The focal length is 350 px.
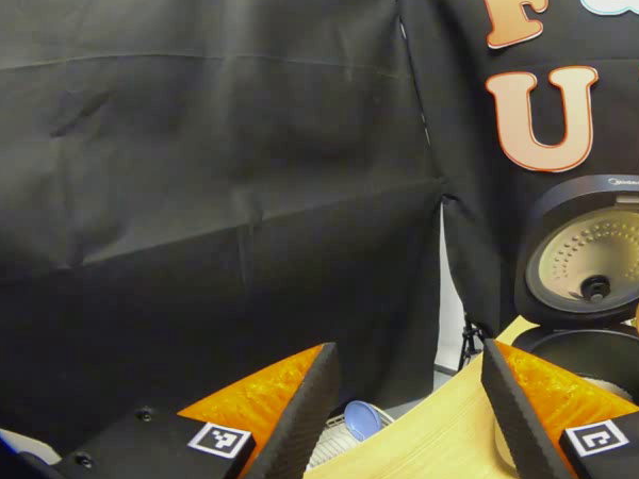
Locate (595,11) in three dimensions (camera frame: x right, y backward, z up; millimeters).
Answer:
(641, -440, 643)

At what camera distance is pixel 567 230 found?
0.993 feet

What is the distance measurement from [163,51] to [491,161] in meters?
0.988

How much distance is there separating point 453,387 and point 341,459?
25.1cm

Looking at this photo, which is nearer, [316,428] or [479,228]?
[316,428]

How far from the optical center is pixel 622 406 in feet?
0.208

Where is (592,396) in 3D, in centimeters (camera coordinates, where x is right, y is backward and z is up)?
(8.5, -7.6, -6.5)

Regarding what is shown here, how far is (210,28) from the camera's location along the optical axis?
56.7 centimetres

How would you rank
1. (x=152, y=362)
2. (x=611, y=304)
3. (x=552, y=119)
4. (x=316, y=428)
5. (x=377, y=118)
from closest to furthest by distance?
(x=316, y=428)
(x=611, y=304)
(x=152, y=362)
(x=552, y=119)
(x=377, y=118)

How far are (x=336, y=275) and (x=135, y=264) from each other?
483 mm

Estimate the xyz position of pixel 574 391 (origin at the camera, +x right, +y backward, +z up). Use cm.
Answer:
(8.2, -8.3, -6.4)

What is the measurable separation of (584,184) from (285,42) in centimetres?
74.2

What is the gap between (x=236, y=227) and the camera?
65.1cm

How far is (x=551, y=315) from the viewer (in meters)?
0.394

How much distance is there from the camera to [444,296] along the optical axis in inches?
52.16

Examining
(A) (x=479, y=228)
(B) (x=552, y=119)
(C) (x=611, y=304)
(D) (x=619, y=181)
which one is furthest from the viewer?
(A) (x=479, y=228)

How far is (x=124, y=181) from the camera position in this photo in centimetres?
51.4

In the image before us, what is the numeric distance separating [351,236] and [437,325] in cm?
74.0

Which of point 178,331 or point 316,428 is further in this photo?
point 178,331

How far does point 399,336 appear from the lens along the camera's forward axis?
47.11 inches

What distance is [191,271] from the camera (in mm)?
600

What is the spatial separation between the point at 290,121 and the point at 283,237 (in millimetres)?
292

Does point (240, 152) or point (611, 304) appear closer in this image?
point (611, 304)
